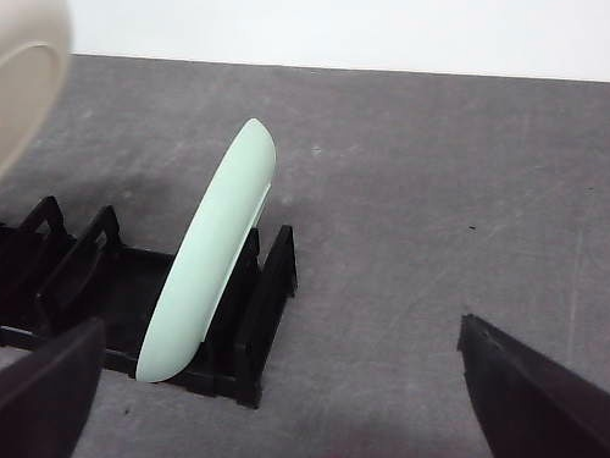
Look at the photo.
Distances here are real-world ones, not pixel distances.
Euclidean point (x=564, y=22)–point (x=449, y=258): 0.364 m
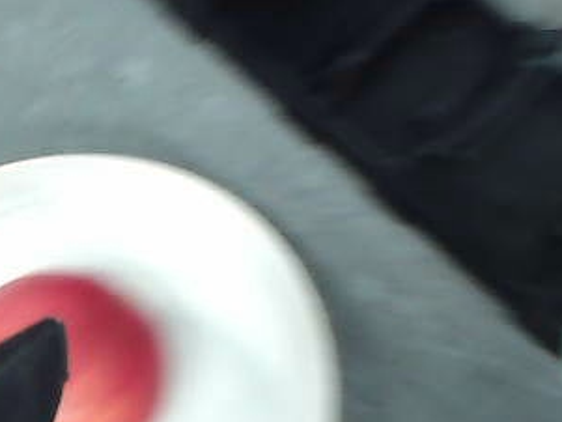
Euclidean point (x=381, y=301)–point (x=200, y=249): 0.081 m
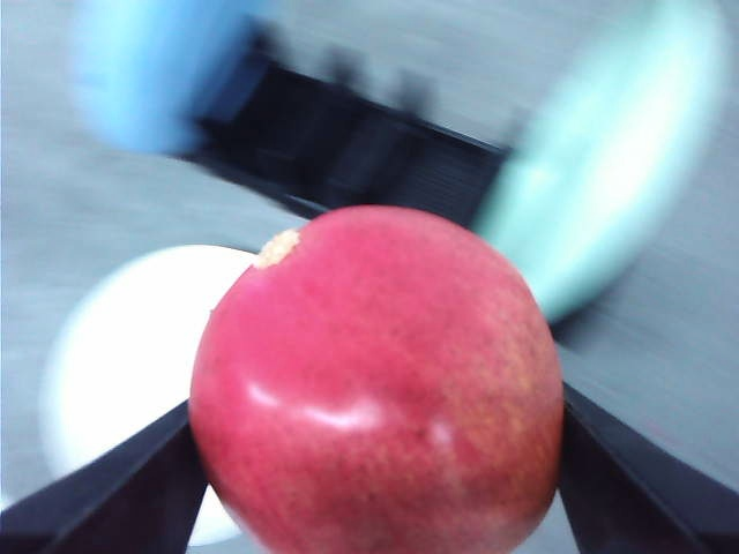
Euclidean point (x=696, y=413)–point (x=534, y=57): 0.304 m
